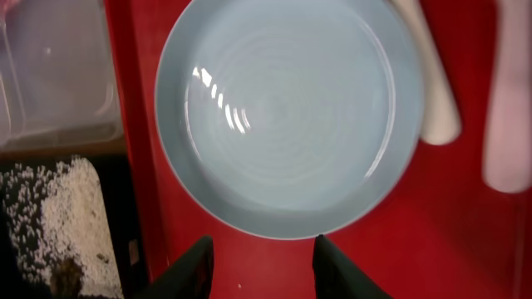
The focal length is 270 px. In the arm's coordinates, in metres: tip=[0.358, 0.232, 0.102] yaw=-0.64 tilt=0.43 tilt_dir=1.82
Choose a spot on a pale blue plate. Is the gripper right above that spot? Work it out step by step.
Pale blue plate: pixel (288, 90)
Where the gripper would land: (314, 174)
Offset right in the picture ≈ -0.019 m
Offset up in the picture ≈ 0.059 m
Picture right, in the arm's axes = (cos(yaw), sin(yaw)) = (cos(-0.64), sin(-0.64)) = (0.802, -0.597)
Picture up, in the arm's axes = (-sin(yaw), cos(yaw)) = (0.597, 0.802)
Move = offset right × picture right + offset up × picture up = -0.019 × (0.802, -0.597) + 0.059 × (0.597, 0.802) = (0.020, 0.059) m
New position = tip + move = (0.358, 0.232) + (0.020, 0.059) = (0.378, 0.291) m
Distance to move = √(0.020² + 0.059²) = 0.062 m
Lined up (within 0.02 m)? 0.062 ≥ 0.02, so no
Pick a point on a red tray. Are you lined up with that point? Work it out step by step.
Red tray: pixel (436, 245)
Where the gripper would land: (314, 174)
Offset right in the picture ≈ 0.082 m
Offset up in the picture ≈ -0.040 m
Picture right, in the arm's axes = (cos(yaw), sin(yaw)) = (cos(-0.64), sin(-0.64)) = (0.802, -0.597)
Picture up, in the arm's axes = (-sin(yaw), cos(yaw)) = (0.597, 0.802)
Move = offset right × picture right + offset up × picture up = 0.082 × (0.802, -0.597) + (-0.040) × (0.597, 0.802) = (0.042, -0.081) m
New position = tip + move = (0.358, 0.232) + (0.042, -0.081) = (0.400, 0.151) m
Distance to move = √(0.042² + (-0.081)²) = 0.091 m
Lined up (within 0.02 m)? 0.091 ≥ 0.02, so no
